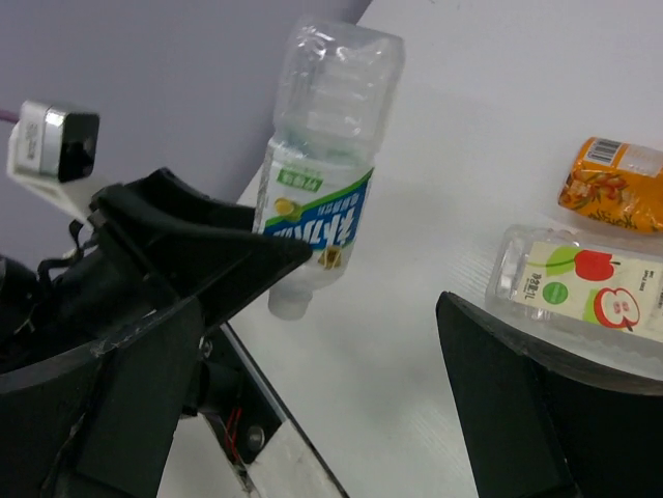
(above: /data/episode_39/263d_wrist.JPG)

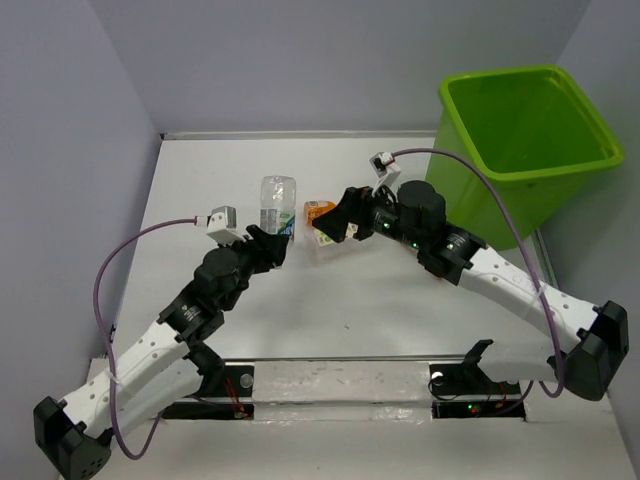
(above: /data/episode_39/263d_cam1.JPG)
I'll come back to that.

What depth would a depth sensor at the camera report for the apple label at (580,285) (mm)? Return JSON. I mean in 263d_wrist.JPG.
{"result_mm": 287}
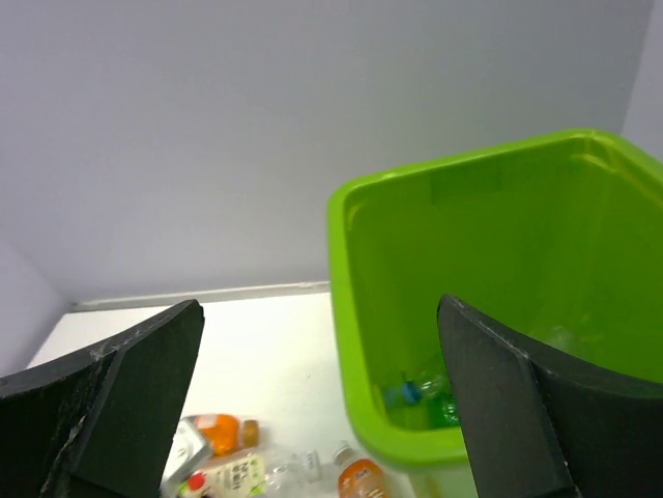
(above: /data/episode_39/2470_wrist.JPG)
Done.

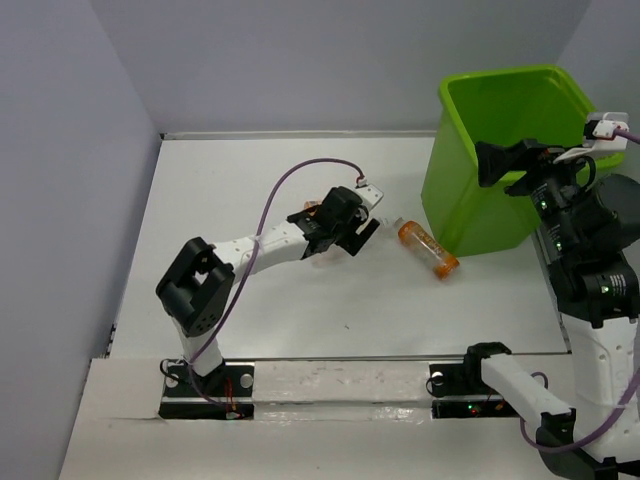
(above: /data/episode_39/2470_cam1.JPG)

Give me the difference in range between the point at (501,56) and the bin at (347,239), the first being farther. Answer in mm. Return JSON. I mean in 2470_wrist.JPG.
{"result_mm": 168}
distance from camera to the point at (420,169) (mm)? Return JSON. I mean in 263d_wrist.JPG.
{"result_mm": 506}
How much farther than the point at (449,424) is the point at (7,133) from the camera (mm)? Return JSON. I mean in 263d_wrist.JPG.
{"result_mm": 135}
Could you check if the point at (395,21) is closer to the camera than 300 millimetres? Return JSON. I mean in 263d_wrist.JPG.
{"result": false}
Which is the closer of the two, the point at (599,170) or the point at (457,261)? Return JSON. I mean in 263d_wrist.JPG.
{"result": "point at (599,170)"}
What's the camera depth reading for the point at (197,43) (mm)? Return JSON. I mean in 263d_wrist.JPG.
{"result_mm": 592}
